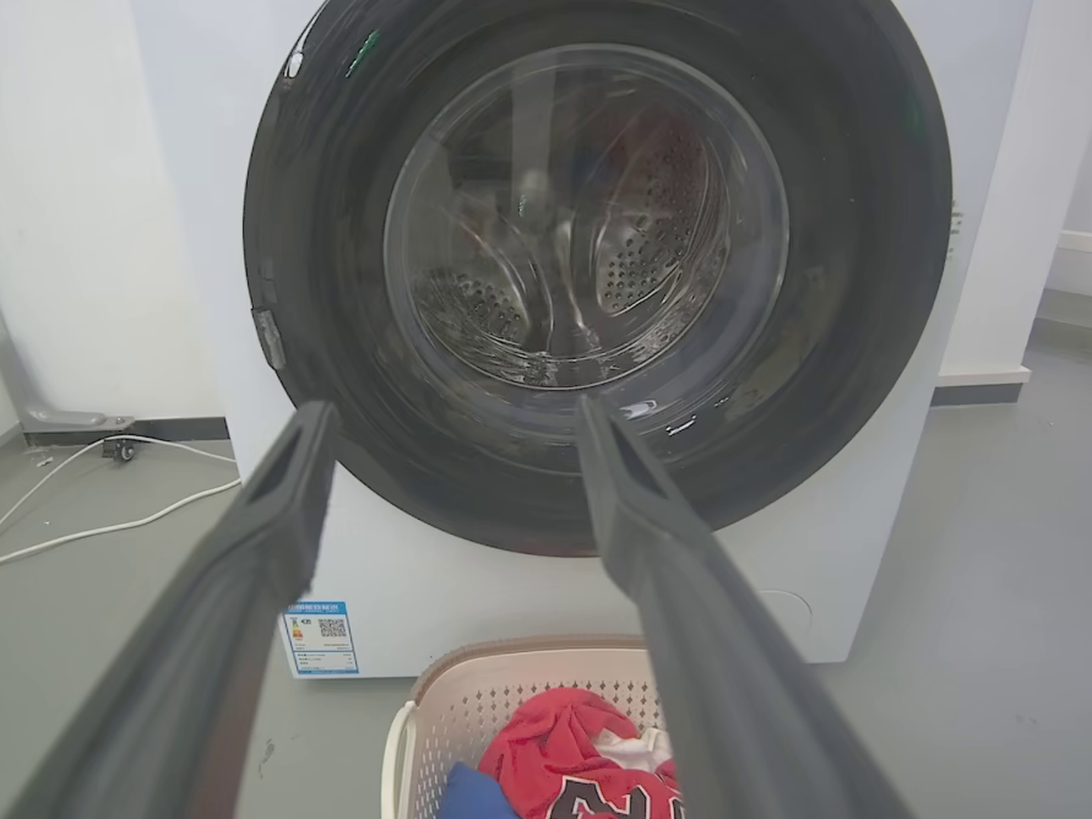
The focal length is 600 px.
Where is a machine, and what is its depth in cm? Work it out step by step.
Position in the image: (568, 174)
Edge pixels: (205, 313), (952, 313)
Size in the image = 952 - 205 = 747 px
Physical size ≈ 59.5 cm
Distance from the camera = focal length × physical size / size in the image = 600 × 59.5 / 747 = 47.8 cm
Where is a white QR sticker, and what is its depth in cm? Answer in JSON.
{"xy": [318, 632], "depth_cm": 62.7}
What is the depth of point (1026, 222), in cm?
101.7
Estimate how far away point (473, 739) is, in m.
0.56
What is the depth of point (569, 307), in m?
0.52
